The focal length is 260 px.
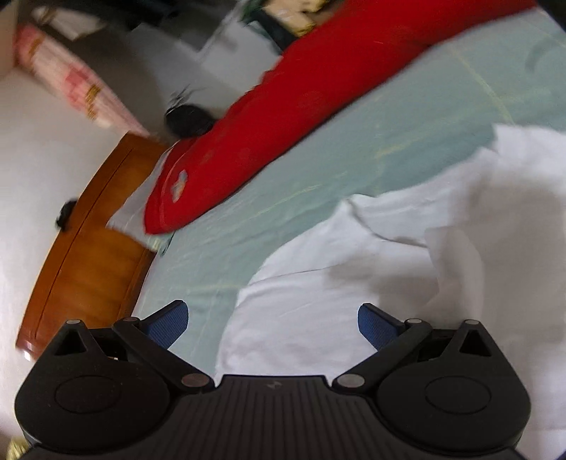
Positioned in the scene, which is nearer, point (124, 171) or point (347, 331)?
point (347, 331)

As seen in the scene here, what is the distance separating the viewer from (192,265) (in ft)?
2.090

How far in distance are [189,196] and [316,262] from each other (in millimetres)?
622

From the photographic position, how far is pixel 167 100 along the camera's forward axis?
1676 mm

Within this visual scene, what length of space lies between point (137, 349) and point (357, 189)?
0.273 meters

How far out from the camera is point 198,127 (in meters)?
1.597

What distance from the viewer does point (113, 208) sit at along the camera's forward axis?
1.209 m

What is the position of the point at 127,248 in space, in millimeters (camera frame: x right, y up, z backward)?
(-756, -28, -1203)

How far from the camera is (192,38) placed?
5.710ft

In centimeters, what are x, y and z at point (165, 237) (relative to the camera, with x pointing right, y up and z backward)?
(-49.5, 2.5, -111.8)

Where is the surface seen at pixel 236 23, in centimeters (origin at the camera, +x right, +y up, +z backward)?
(-31.0, 178.8, -156.3)

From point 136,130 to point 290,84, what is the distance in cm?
138.8

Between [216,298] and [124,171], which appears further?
[124,171]

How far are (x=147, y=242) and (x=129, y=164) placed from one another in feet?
1.764

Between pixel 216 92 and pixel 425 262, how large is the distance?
236.1 cm

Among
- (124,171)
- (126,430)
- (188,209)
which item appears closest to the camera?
(126,430)

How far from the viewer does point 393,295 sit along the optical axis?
0.586 feet

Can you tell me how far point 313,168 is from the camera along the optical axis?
15.47 inches

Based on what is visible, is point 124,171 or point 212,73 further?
point 212,73

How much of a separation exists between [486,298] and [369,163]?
0.214 metres

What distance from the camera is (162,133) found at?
157.2 cm

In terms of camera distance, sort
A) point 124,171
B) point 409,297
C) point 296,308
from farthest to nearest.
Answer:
point 124,171
point 296,308
point 409,297

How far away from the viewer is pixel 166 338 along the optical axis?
0.105m
